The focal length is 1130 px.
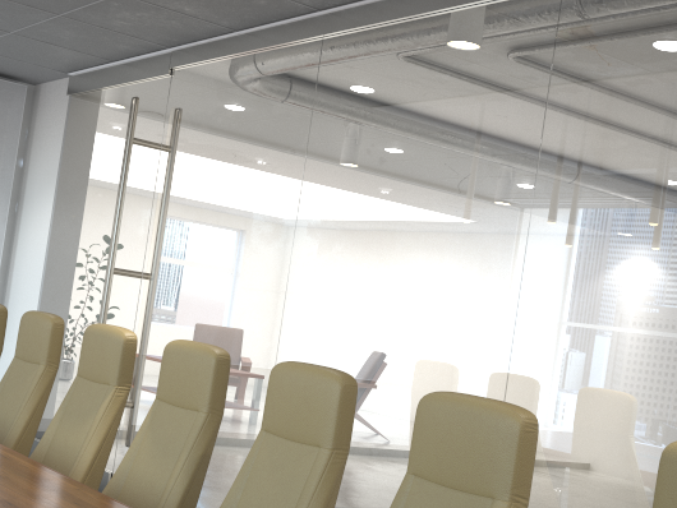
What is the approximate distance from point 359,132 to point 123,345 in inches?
94.4

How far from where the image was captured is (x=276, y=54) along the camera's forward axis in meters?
7.63

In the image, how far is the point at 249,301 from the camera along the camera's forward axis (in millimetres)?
7427

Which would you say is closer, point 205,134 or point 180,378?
point 180,378

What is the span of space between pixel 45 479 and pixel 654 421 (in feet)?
8.30

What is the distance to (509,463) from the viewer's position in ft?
9.82

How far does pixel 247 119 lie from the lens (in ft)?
25.6

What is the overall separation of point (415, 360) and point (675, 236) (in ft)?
5.52

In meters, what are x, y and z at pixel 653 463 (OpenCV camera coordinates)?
(1.32, 0.88, 4.74)

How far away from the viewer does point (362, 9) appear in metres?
6.87

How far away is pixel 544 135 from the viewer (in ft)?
18.2

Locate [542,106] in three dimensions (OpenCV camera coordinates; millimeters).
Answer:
(991, -716, 5591)

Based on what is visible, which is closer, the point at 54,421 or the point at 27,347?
the point at 54,421

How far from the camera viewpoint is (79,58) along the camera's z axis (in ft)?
31.7

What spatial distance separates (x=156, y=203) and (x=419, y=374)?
343 centimetres

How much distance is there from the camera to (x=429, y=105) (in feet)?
20.6

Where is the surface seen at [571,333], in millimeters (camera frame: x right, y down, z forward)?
(1065, 367, 5208)

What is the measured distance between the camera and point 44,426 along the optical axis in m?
9.78

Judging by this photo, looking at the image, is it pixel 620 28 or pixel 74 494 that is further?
pixel 620 28

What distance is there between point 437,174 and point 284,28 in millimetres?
1979

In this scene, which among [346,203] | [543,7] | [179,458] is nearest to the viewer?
[179,458]

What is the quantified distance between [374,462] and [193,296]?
2.39m

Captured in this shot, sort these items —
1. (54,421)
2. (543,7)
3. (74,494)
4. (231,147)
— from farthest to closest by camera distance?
1. (231,147)
2. (543,7)
3. (54,421)
4. (74,494)
